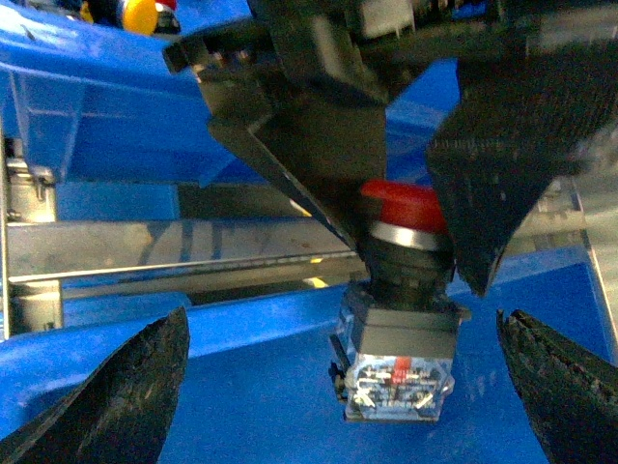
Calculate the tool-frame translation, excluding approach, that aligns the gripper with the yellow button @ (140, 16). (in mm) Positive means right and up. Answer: -137, 69
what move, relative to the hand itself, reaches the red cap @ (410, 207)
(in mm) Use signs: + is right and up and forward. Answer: 22, 20, 27
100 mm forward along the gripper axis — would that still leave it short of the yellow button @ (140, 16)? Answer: Yes
